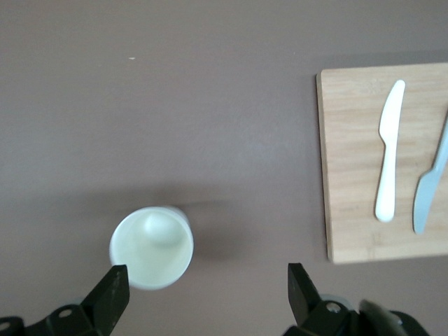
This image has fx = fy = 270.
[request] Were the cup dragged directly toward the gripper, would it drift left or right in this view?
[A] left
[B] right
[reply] B
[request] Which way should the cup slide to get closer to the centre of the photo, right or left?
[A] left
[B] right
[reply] B
